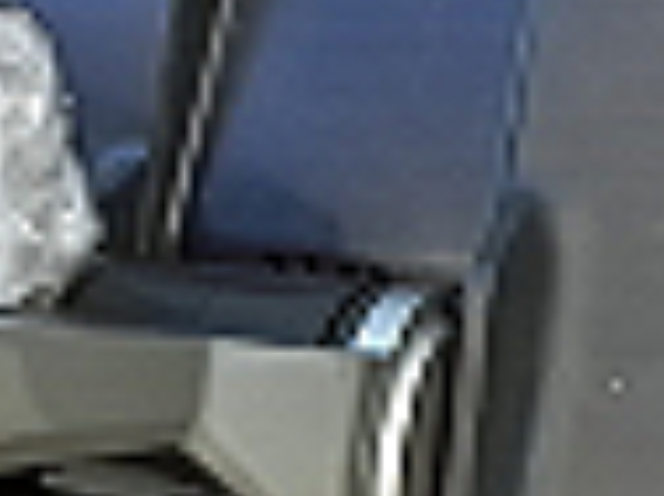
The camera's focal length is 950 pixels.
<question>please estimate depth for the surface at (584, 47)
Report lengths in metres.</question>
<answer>0.410 metres</answer>
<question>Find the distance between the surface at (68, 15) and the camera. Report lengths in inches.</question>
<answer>21.2 inches</answer>
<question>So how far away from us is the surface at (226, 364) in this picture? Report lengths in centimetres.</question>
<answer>28.7 centimetres</answer>
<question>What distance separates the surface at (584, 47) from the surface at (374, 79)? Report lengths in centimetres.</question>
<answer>10.3 centimetres</answer>
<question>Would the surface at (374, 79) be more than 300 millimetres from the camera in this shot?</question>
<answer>yes</answer>
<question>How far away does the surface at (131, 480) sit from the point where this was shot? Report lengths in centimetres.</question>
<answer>32.4 centimetres</answer>
